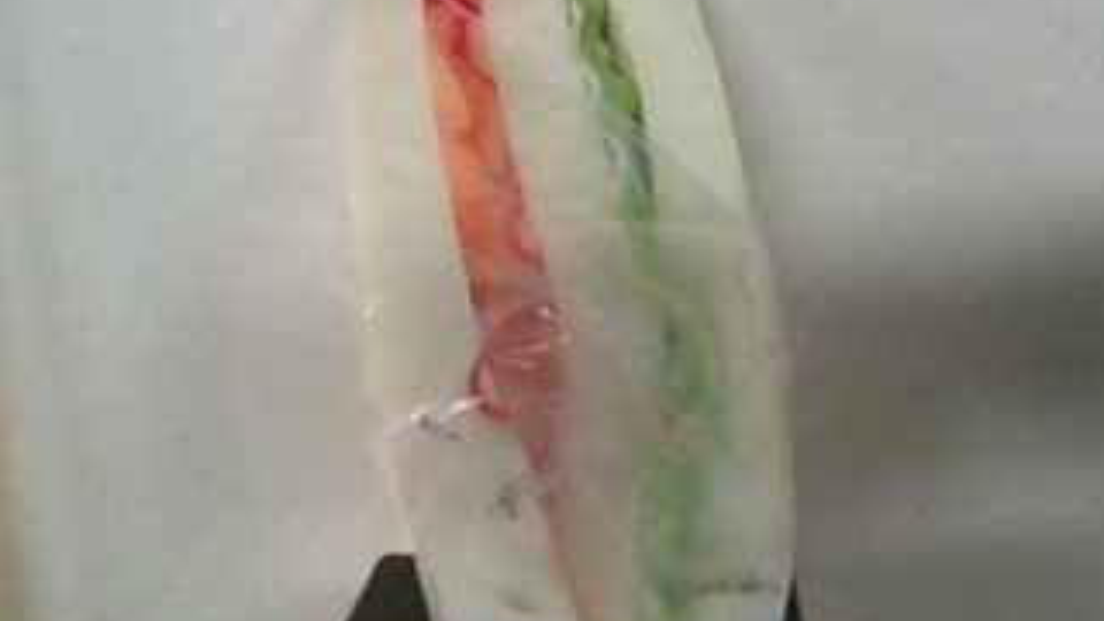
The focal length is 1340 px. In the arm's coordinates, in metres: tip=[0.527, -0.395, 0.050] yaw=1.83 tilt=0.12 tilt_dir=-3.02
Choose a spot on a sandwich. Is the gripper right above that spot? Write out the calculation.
Sandwich: pixel (553, 391)
Spot straight below the gripper: (570, 558)
Offset right in the image ~ 0.000 m
Offset up in the image ~ 0.029 m
Image right, in the arm's axes = (cos(yaw), sin(yaw)) = (cos(1.83), sin(1.83)) = (-0.256, 0.967)
Image up, in the arm's axes = (-sin(yaw), cos(yaw)) = (-0.967, -0.256)
Move = offset right * image right + offset up * image up = 0.000 * (-0.256, 0.967) + 0.029 * (-0.967, -0.256) = (-0.028, -0.007) m
Goal = tip + move = (0.527, -0.395) + (-0.028, -0.007) = (0.499, -0.402) m
Length of the move = sqrt((-0.028)**2 + (-0.007)**2) = 0.029 m
Lined up (within 0.02 m)? 0.029 >= 0.02, so no
